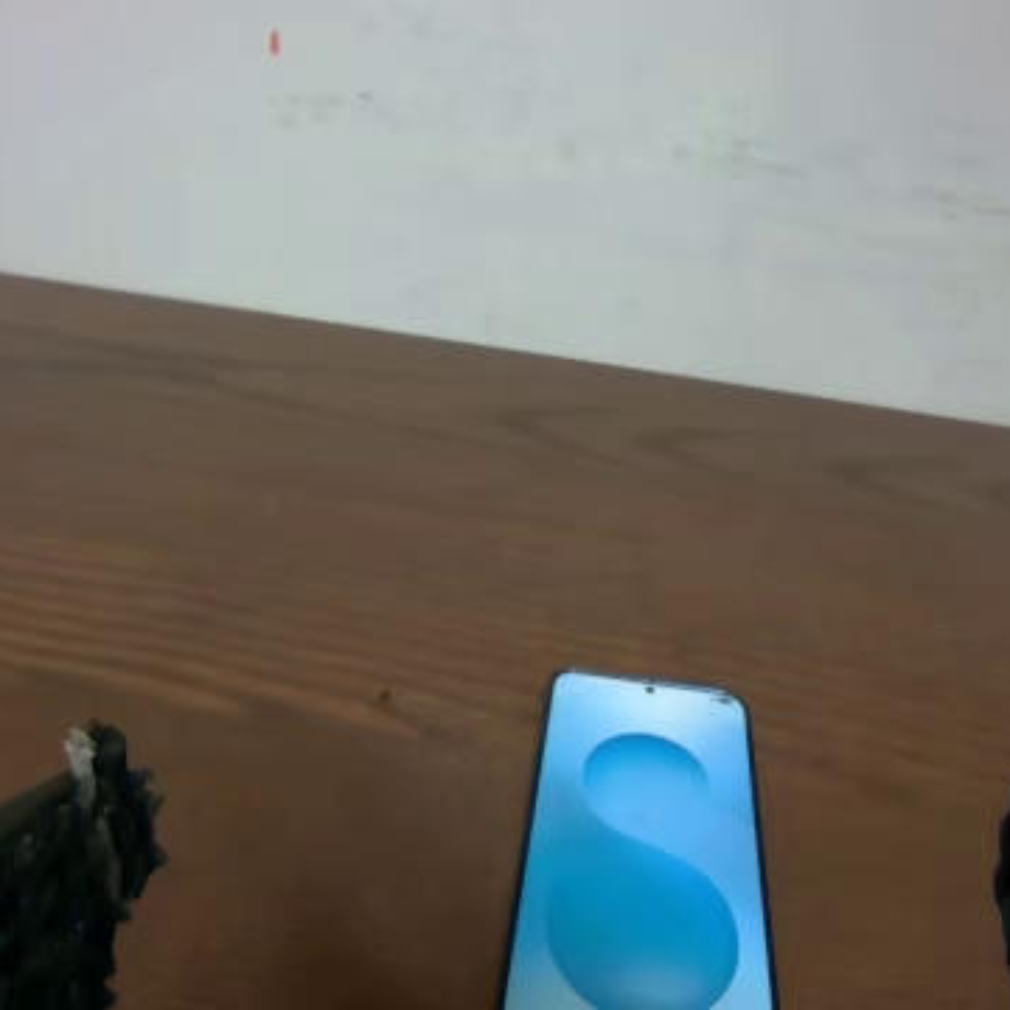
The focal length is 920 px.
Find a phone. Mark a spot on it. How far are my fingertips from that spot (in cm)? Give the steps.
Where the fingertips would meet: pixel (572, 829), depth ≈ 9.5 cm
Phone: pixel (641, 907), depth ≈ 26.4 cm
Forward = object depth - fingertip depth = 26.4 - 9.5 = 16.9 cm
Right of the fingertips ≈ 1.8 cm
Down from the fingertips ≈ 8.3 cm
Total distance = sqrt(forward^2 + right^2 + down^2) = sqrt(16.9^2 + 1.8^2 + 8.3^2) = 18.9 cm
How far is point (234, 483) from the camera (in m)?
0.432
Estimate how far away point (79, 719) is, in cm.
30.3
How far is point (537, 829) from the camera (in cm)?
28.2
